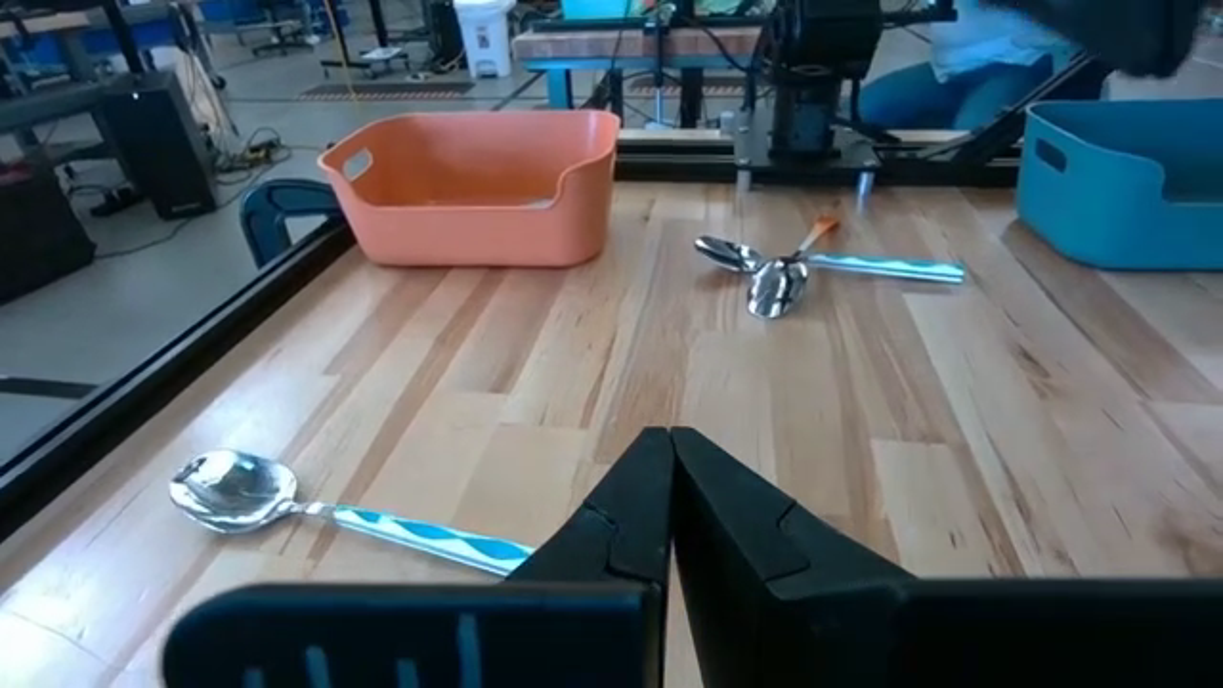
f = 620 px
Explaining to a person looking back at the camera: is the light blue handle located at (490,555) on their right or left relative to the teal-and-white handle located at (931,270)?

right

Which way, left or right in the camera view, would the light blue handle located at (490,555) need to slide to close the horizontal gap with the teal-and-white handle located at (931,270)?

right

